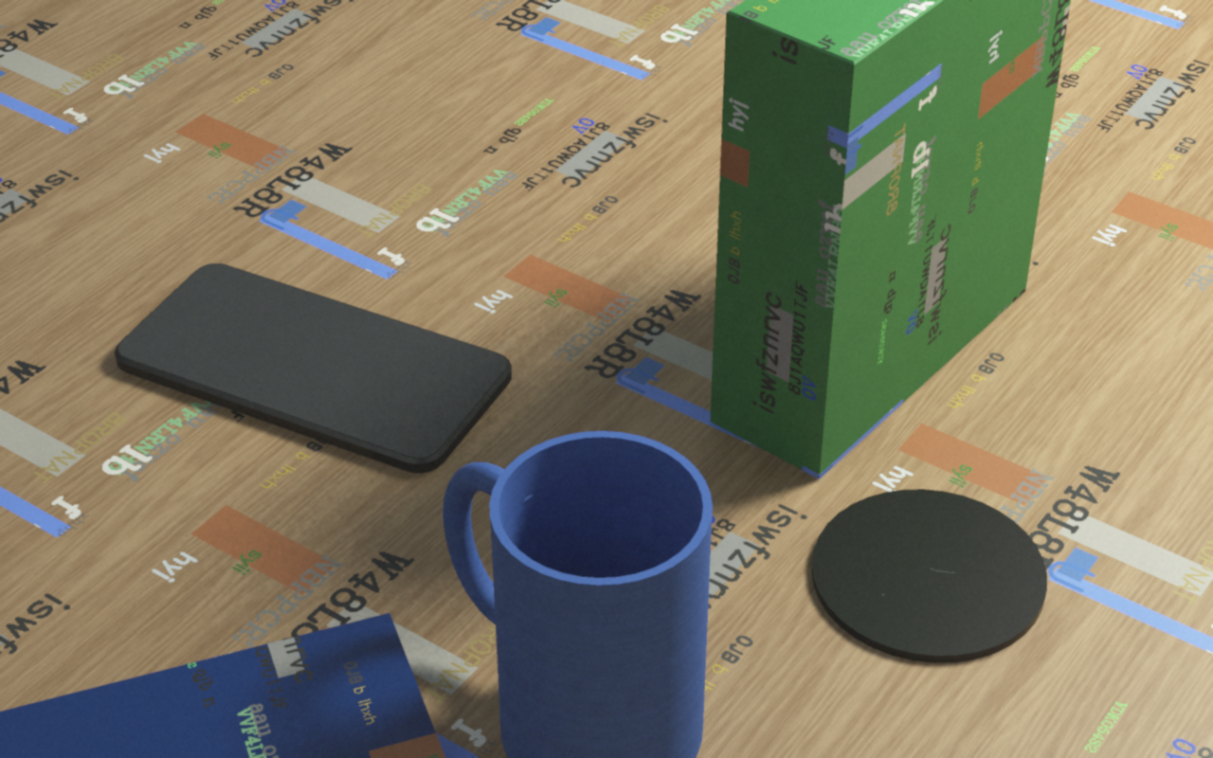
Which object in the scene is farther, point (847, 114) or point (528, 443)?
point (528, 443)

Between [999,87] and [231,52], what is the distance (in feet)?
1.45

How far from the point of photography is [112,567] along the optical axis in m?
0.83

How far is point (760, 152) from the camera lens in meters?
0.80

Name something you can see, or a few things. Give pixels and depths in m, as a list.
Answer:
- coaster (929, 575): 0.825 m
- mug (588, 632): 0.690 m

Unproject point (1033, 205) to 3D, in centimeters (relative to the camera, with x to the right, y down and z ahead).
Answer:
(18.2, -7.4, 92.8)

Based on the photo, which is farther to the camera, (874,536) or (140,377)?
(140,377)

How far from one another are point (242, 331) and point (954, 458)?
30.5cm

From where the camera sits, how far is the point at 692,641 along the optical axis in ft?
2.35

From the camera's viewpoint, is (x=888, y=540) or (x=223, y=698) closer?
(x=223, y=698)

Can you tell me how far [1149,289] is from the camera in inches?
38.03

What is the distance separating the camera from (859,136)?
2.533 feet

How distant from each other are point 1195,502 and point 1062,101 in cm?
28.9

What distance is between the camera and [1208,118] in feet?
3.51

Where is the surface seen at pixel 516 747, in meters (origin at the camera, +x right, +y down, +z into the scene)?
(-0.031, 0.126, 0.748)

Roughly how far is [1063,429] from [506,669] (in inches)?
11.28

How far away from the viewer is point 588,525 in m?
0.76

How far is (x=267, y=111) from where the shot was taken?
3.531 feet
